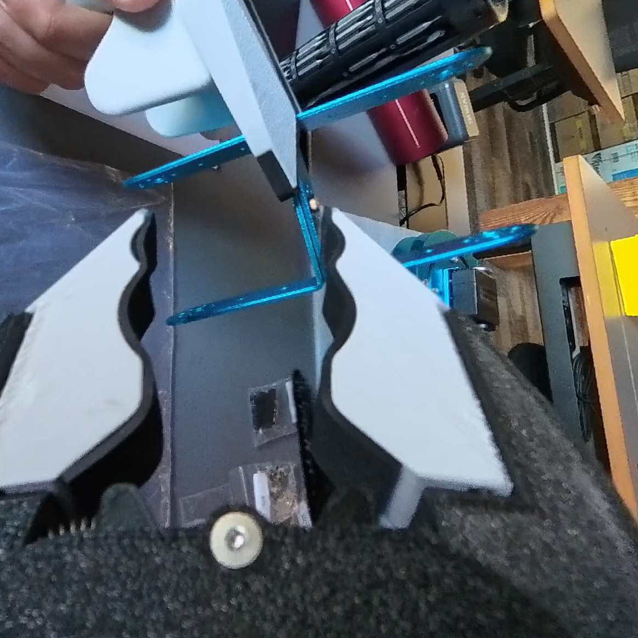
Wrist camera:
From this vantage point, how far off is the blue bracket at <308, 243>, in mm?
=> About 141 mm.
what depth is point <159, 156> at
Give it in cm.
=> About 27.5 cm.
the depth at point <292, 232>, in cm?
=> About 36.9 cm.
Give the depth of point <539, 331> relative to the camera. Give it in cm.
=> About 314.9 cm.
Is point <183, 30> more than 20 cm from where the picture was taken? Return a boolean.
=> False
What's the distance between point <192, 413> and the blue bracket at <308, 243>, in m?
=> About 0.185 m.
